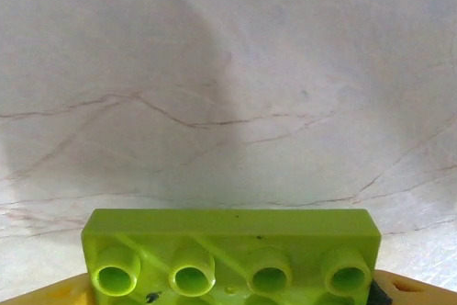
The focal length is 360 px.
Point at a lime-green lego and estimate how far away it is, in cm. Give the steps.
Position in the image: (193, 275)
Opposite edges: (90, 277), (371, 277)
Size in pixels = 371 - 90 = 281 px
Physical size: about 5.8 cm
Distance from the camera = focal length * physical size / size in pixels = 360 * 5.8 / 281 = 7.4 cm
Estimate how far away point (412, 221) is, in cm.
10.1
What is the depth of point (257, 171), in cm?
9.4
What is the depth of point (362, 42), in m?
0.08
